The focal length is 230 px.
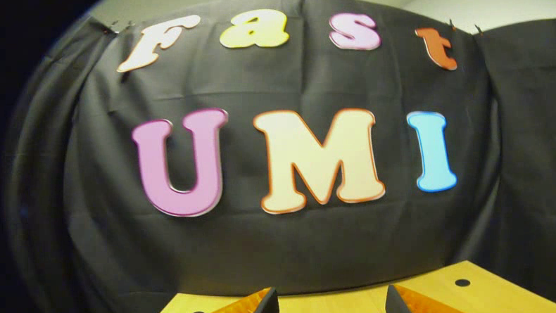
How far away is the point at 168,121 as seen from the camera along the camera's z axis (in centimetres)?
49.7

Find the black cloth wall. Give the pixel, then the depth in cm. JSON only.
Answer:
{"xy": [305, 239], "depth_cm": 52.3}

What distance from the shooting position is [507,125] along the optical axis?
406 mm

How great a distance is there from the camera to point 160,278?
1.790 ft

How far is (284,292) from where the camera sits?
540 millimetres

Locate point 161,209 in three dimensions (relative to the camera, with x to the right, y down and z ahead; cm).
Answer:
(-31.3, 13.6, 52.2)

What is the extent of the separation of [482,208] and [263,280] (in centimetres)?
74.8

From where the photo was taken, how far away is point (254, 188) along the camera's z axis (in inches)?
20.03

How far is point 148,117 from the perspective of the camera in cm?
50.3

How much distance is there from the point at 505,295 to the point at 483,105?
0.63 meters

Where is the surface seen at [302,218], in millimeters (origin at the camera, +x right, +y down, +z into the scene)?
(55, 167, 517)

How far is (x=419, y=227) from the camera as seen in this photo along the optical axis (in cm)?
51.3

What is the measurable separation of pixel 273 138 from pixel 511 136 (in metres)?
0.69

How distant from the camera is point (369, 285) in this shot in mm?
528

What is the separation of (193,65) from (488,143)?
2.826 ft

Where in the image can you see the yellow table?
(514, 309)
